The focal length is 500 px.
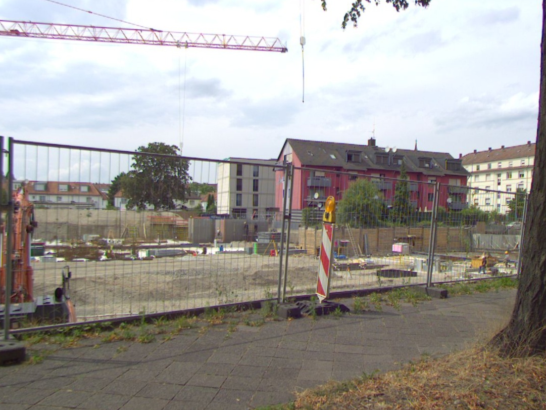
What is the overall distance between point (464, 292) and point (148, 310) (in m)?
17.1

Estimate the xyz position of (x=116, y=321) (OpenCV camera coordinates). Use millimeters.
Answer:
(-6472, 4658, 20985)

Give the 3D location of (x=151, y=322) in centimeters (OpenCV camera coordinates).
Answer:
(-504, 470, 2088)

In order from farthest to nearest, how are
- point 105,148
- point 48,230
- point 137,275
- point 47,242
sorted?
point 48,230 > point 47,242 > point 137,275 > point 105,148

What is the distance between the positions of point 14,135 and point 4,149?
0.54 ft

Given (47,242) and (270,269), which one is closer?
(270,269)

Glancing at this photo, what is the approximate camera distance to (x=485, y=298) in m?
8.62

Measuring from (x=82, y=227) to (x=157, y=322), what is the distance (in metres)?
63.6

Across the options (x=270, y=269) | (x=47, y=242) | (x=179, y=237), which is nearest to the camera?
(x=270, y=269)

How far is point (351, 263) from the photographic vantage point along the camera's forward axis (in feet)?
153

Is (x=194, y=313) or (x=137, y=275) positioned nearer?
(x=194, y=313)

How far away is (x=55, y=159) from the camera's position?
5001mm

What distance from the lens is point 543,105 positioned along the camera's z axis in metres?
4.79

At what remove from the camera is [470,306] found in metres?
7.70

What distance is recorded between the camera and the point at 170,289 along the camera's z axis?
27.5m

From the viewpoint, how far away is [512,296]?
16.0ft

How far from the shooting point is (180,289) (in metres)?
28.0

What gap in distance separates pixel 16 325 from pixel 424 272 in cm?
3721

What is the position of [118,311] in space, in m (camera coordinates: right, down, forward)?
(-6.82, 4.56, 22.42)

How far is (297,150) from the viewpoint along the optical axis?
78.3m

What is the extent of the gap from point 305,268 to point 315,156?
145 ft

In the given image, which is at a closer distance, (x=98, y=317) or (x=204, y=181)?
(x=204, y=181)

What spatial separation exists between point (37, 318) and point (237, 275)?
2138cm
